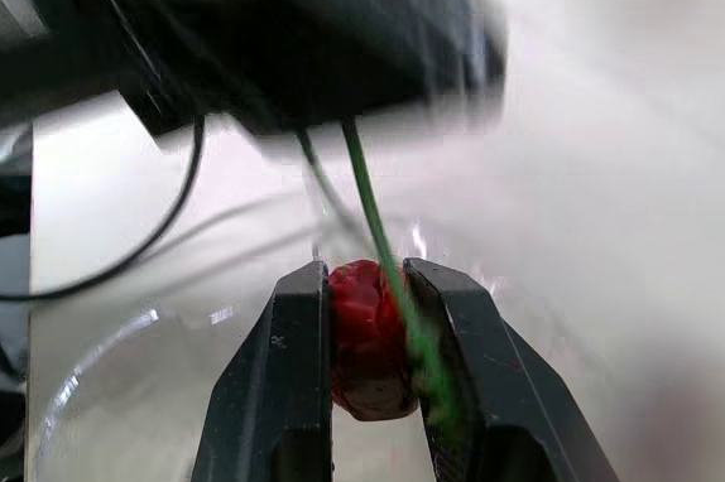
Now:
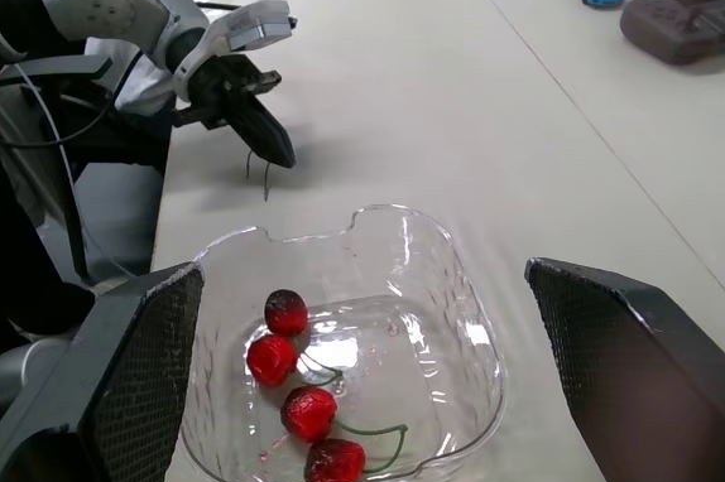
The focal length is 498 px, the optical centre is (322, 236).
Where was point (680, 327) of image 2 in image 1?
on the gripper
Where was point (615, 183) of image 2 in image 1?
[628, 114]
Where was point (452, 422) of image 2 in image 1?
out of view
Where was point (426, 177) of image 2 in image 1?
[385, 166]
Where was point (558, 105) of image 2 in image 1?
[517, 38]
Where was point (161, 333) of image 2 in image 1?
on the gripper
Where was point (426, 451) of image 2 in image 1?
out of view
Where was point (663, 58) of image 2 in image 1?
out of view
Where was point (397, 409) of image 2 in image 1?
out of view
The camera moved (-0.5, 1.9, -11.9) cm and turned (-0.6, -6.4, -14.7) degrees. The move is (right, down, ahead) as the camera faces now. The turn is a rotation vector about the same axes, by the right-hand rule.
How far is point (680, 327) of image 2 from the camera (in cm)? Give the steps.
Same point in image 1: it moves with the camera, so can't triangulate
Depth ≈ 6.7 cm
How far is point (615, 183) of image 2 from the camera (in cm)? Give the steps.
Same point in image 1: (628, 114)
Lens distortion: small
Corrected for the turn = (628, 114) rotated by (0.6, 6.4, 14.7) degrees = (735, 194)
Shift in x = 735 - 615 = 120 px
Pixels from centre = 735 - 322 = 413 px
Depth = (focal length × move right - pixels from centre × move ahead) / shift = (498 × (-0.5) - 413 × (-11.9)) / 120 = (-249 - (-4914.7)) / 120 = 4665.7 / 120 = 38.9 cm
